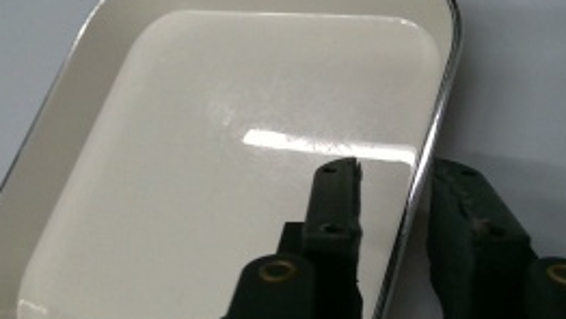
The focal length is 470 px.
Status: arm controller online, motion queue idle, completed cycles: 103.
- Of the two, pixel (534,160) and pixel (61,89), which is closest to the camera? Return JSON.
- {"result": "pixel (534,160)"}
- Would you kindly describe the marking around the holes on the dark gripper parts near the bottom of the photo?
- Brass-coloured rings
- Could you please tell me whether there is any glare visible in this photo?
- Yes, a bright streak of reflected light shows on the shiny pale surface.
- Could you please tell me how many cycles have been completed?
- 103 cycles
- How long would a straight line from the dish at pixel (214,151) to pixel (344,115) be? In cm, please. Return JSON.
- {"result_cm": 5.0}
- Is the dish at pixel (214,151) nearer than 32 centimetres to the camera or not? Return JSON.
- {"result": true}
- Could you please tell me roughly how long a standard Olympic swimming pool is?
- 50 metres
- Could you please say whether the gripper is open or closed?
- It is open.
